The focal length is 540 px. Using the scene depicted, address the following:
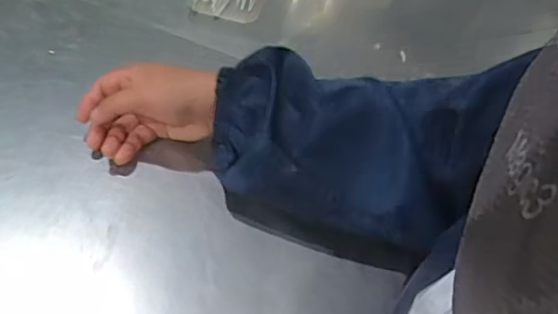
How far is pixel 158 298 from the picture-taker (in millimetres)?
437

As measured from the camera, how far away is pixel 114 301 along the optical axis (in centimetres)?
42.8

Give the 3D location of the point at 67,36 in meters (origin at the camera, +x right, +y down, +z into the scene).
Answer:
(-0.251, -0.144, 0.600)

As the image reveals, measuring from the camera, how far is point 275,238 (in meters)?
0.49

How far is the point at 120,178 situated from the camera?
1.630ft

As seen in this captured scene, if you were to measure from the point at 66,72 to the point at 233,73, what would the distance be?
0.22m

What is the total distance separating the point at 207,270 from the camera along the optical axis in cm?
46.3

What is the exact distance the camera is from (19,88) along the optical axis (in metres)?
0.54

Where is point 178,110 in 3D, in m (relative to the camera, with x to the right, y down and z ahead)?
(-0.092, -0.041, 0.479)

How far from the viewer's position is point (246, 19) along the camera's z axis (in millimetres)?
672

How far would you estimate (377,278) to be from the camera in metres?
0.49

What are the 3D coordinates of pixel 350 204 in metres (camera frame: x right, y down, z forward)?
(0.051, 0.038, 0.474)

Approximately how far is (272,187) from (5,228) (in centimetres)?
23.7

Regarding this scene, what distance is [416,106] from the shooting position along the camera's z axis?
46.1cm
